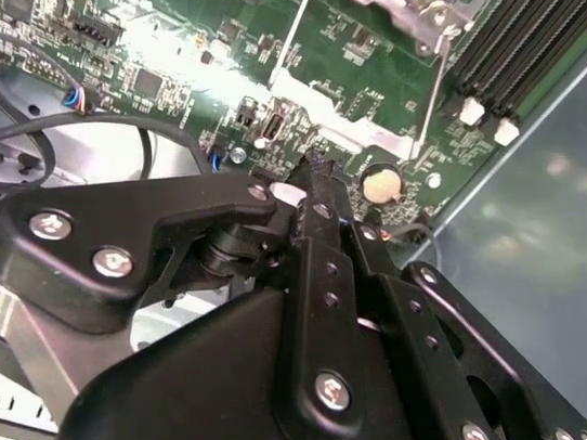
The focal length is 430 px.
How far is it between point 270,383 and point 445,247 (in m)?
0.18

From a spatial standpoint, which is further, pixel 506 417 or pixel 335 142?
pixel 335 142

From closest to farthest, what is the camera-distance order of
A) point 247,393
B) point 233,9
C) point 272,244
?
point 247,393 < point 272,244 < point 233,9

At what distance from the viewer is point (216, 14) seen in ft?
0.57

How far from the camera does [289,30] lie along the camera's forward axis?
0.587ft

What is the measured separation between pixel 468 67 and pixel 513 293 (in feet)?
0.39

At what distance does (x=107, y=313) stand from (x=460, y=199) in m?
0.20

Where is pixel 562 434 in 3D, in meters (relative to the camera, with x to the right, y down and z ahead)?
(0.052, 0.041, 0.084)

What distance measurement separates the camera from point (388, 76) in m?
0.19

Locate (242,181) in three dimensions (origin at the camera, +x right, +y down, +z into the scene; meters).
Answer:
(-0.014, -0.011, 0.117)

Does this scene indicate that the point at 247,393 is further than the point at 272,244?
No

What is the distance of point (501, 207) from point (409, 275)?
0.348 ft

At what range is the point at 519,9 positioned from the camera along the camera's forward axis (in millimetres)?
173

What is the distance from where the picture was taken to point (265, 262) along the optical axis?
0.12 meters

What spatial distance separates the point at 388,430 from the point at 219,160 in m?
0.16

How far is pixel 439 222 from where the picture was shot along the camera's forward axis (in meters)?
0.23

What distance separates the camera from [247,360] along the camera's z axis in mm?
69

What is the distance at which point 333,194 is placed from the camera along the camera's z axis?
5.69 inches

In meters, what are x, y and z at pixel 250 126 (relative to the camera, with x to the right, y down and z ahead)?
(-0.020, -0.045, 0.204)

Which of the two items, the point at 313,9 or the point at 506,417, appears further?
the point at 313,9

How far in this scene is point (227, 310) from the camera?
3.07 inches

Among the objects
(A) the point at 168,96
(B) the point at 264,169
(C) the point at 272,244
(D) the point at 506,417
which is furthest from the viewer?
(B) the point at 264,169
